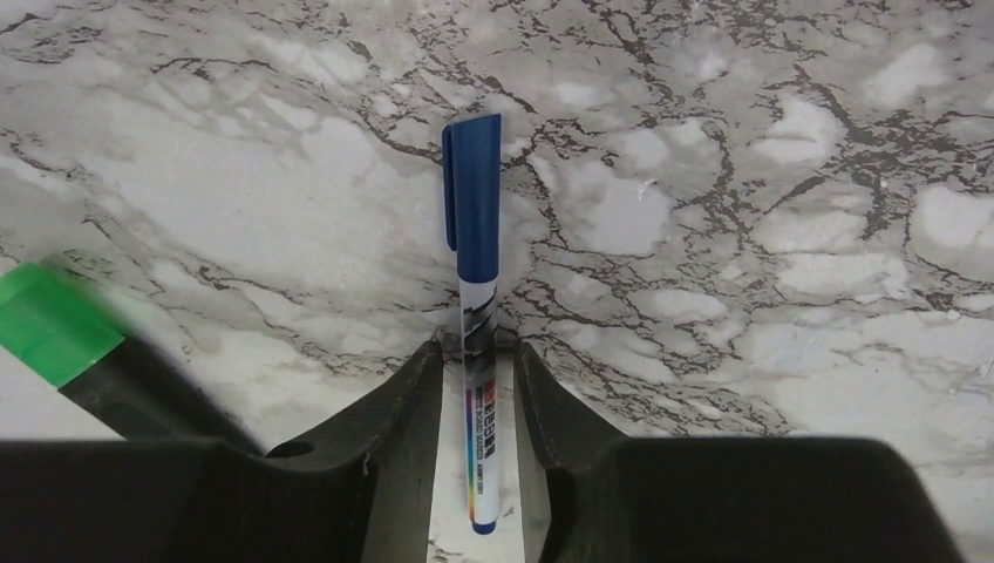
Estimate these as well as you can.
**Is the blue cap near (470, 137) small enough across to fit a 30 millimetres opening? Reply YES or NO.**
YES.

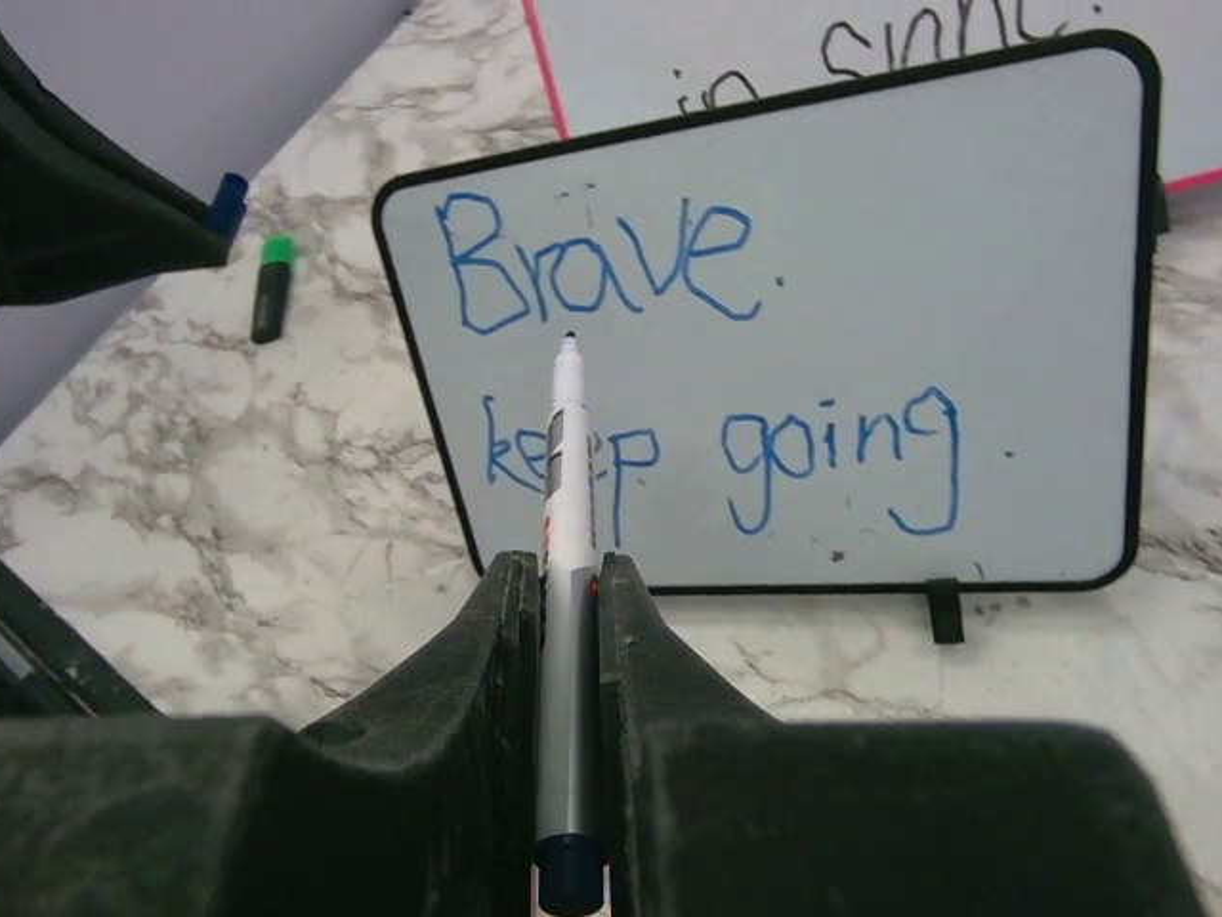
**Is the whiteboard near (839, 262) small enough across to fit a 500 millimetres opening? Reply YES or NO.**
YES.

